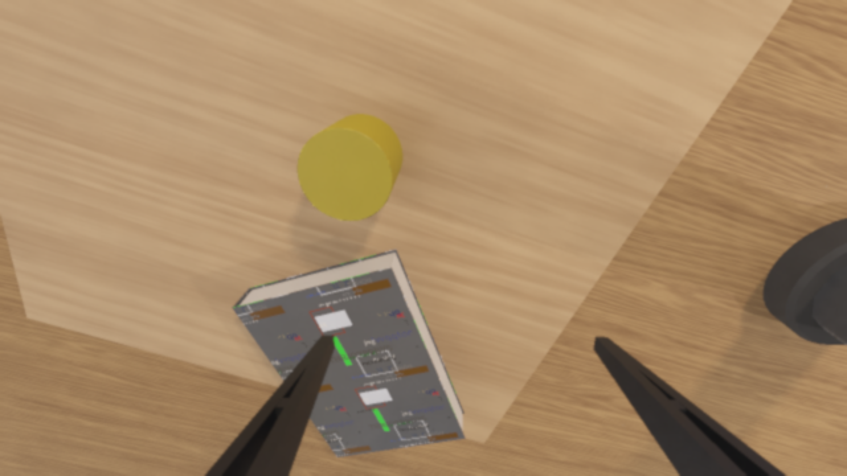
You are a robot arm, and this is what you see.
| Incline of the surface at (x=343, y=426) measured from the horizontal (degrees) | 0 |
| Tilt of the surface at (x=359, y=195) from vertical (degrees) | 90 |
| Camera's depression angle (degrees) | 62 |
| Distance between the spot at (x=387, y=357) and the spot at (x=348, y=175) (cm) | 14.8 |
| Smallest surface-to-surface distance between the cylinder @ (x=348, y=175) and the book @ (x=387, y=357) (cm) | 4.4 |
